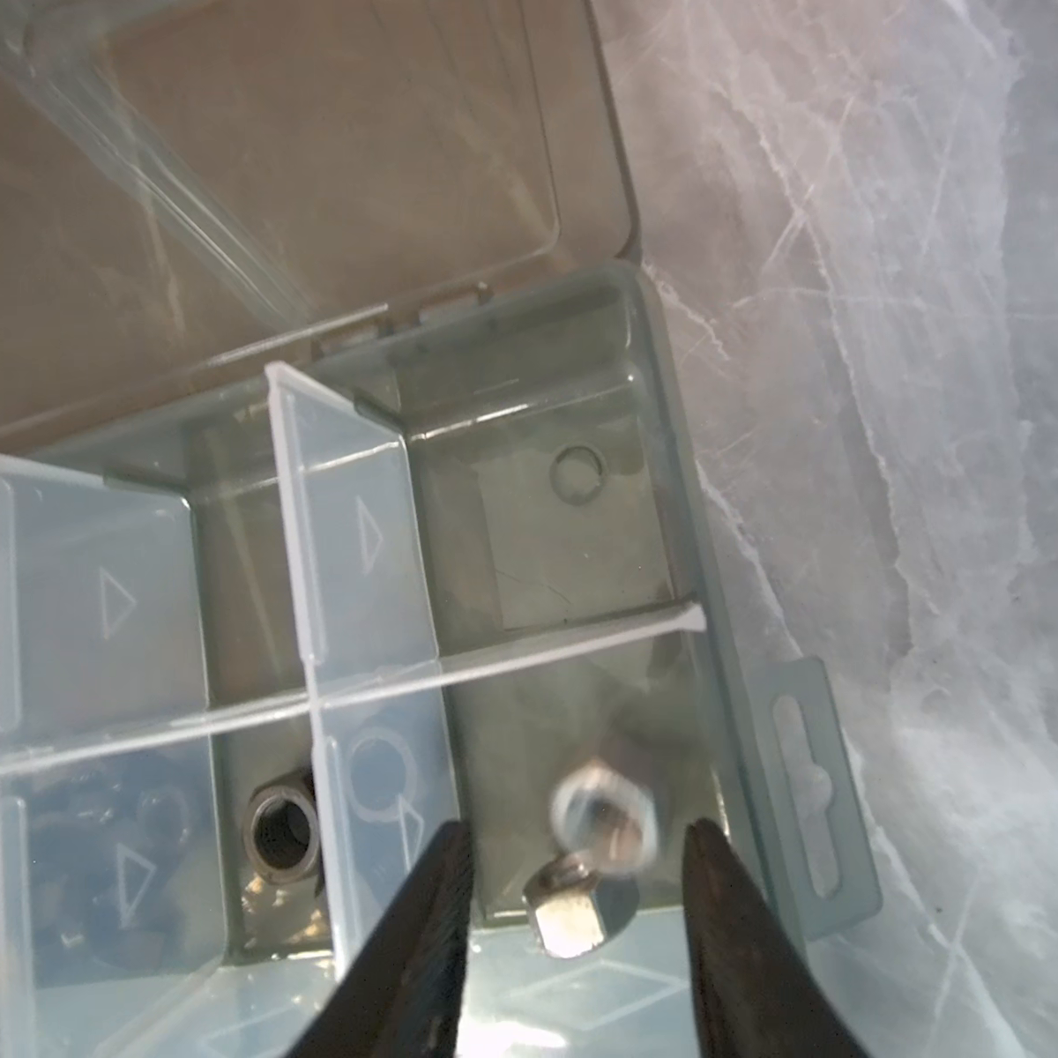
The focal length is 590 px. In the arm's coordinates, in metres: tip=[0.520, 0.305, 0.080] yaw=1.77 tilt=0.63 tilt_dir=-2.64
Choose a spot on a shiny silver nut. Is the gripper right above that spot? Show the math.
Shiny silver nut: at (581, 905)
Spot straight below the gripper: (619, 758)
Offset right in the image ~ -0.005 m
Offset up in the image ~ -0.023 m
Image right, in the arm's axes = (cos(yaw), sin(yaw)) = (cos(1.77), sin(1.77)) = (-0.198, 0.980)
Image up, in the arm's axes = (-sin(yaw), cos(yaw)) = (-0.980, -0.198)
Move = offset right * image right + offset up * image up = -0.005 * (-0.198, 0.980) + (-0.023) * (-0.980, -0.198) = (0.024, 0.000) m
Goal = tip + move = (0.520, 0.305) + (0.024, 0.000) = (0.544, 0.305) m
Length of the move = sqrt(0.024**2 + 0.000**2) = 0.024 m
Lined up (within 0.02 m)? 0.024 >= 0.02, so no
